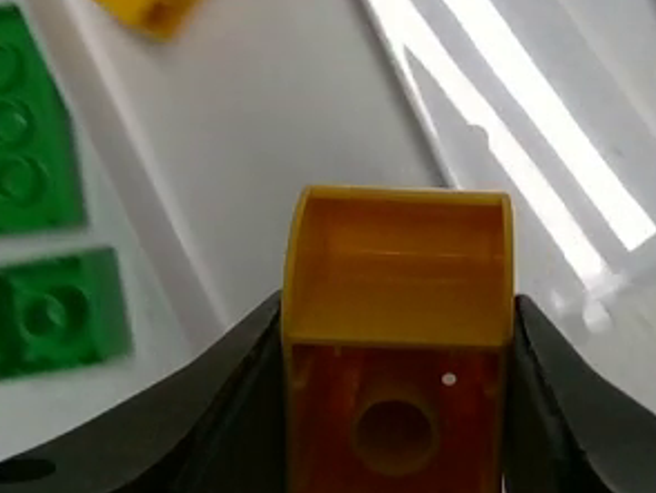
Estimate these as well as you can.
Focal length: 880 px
Q1. Please determine whether the orange brick at (398, 340) is closer to the camera than the surface at (21, 275).
A1. yes

Q2. Find the depth of the surface at (438, 474).
A2. 12.7 cm

Q3. How much distance separates the camera from the surface at (193, 14)?
A3. 25.6 cm

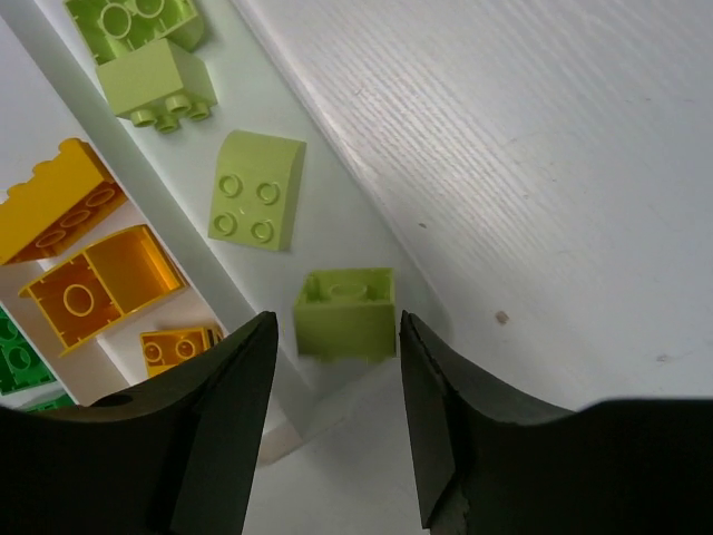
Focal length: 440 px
Q4. Please determine whether the surface at (323, 204) is closer to the camera than the surface at (155, 55).
A4. no

Q5. Find the depth of the yellow-green brick at (347, 315).
A5. 14.8 cm

Q6. How much distance separates the camera from the surface at (185, 365)?
A6. 9.7 cm

